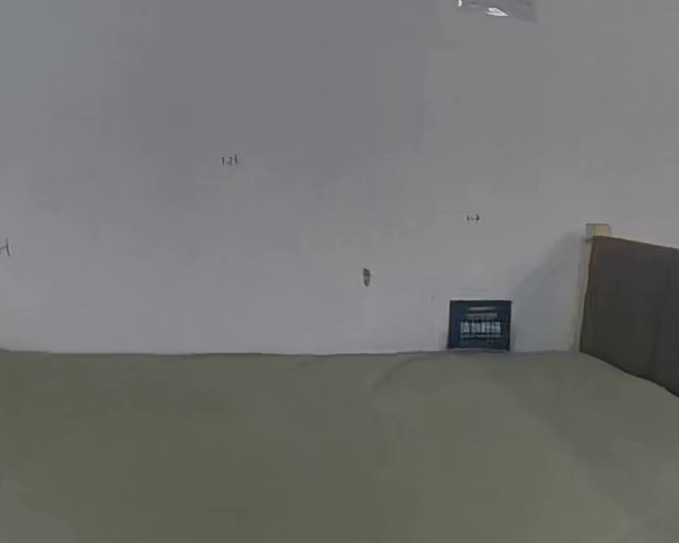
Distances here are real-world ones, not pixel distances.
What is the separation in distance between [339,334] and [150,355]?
0.48 meters

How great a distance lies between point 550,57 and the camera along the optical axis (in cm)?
115.3

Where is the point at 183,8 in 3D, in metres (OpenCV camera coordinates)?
(-0.389, -0.662, 1.050)

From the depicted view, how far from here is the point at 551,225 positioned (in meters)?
1.22

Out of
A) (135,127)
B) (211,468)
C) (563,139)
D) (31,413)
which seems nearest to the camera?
(211,468)

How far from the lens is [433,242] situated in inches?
47.06

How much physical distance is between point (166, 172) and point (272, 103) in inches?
11.98

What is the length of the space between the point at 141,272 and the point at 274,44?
0.65 m

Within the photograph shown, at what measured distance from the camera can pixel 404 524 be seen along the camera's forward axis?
0.49 meters

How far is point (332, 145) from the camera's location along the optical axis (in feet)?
3.73

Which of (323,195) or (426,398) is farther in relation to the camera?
(323,195)

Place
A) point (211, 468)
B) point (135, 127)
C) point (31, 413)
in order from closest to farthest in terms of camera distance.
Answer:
point (211, 468) < point (31, 413) < point (135, 127)

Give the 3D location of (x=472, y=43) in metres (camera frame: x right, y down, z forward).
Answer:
(0.338, -0.600, 1.131)

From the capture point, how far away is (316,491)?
0.55 metres

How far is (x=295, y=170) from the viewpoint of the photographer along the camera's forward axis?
3.736 ft

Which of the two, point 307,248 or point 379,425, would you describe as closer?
point 379,425

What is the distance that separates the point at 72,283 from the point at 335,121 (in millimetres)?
782

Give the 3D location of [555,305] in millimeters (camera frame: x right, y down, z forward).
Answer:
(604, 87, 1249)

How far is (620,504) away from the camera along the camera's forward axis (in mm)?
482

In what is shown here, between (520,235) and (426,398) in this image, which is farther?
(520,235)

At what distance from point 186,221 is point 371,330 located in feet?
1.77

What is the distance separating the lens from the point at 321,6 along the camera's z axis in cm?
108.4

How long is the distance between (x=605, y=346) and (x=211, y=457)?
919 millimetres
